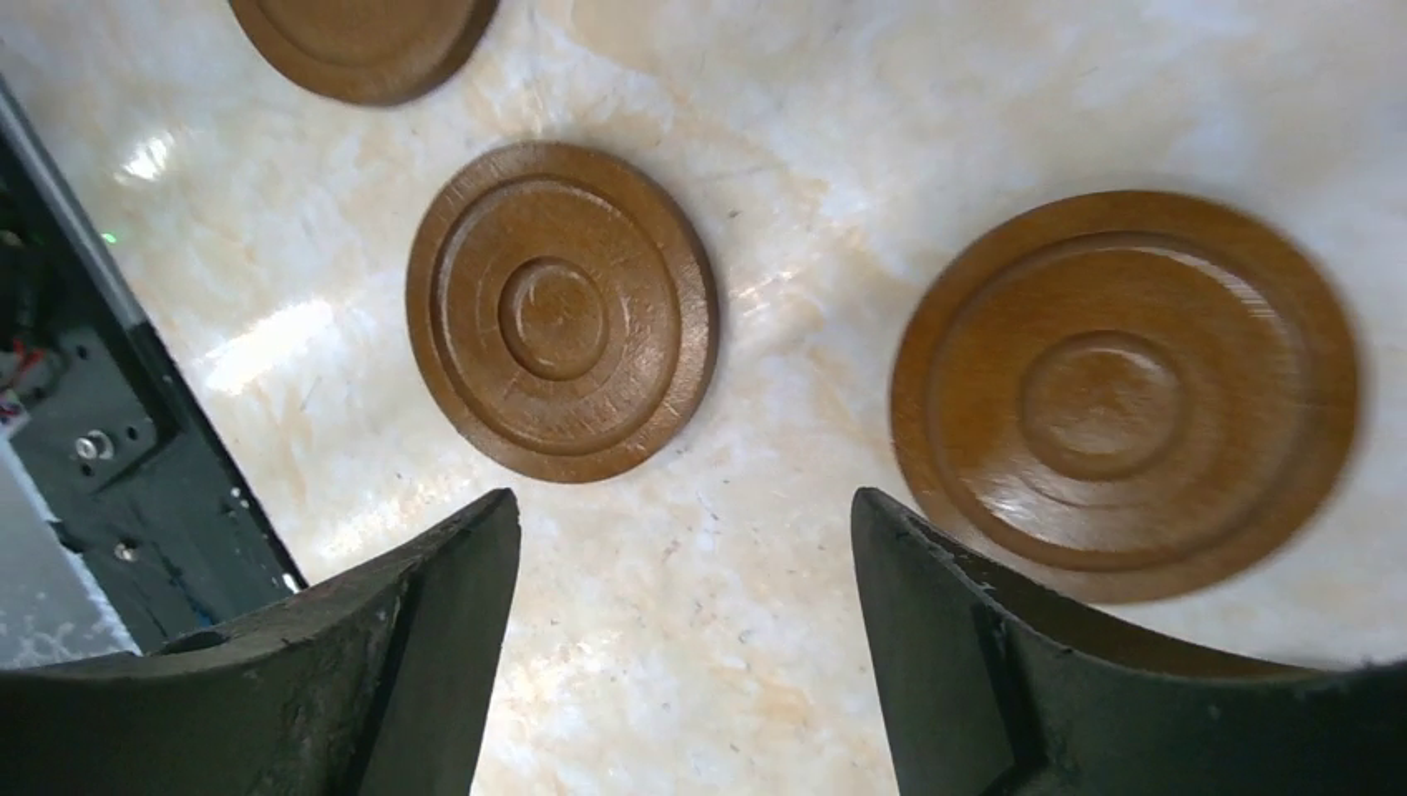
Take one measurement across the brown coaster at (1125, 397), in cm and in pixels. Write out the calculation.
Actual size ≈ 10.7 cm
Opposite edges: (929, 292), (1329, 491)
Size in the image = √((1329 - 929)² + (491 - 292)²) = 447 px
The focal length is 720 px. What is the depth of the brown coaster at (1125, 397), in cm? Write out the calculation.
Depth = focal length · actual size / size in the image = 720 · 10.7 / 447 = 17.2 cm
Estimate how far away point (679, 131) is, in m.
0.212
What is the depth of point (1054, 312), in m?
0.185
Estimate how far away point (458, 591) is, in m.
0.108
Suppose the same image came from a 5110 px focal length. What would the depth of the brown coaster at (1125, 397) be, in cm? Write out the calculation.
Depth = focal length · actual size / size in the image = 5110 · 10.7 / 447 = 122.3 cm
